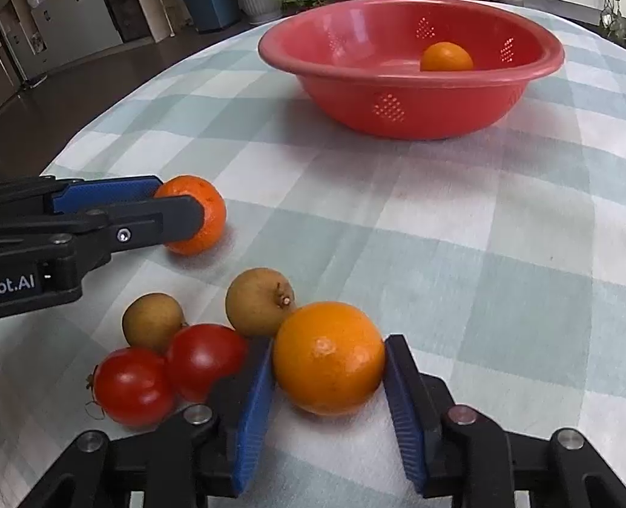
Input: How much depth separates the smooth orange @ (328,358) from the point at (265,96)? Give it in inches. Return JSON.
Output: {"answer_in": 7.1}
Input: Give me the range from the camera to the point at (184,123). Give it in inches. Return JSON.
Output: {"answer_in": 11.1}
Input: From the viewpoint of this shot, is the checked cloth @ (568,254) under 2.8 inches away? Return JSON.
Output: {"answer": false}
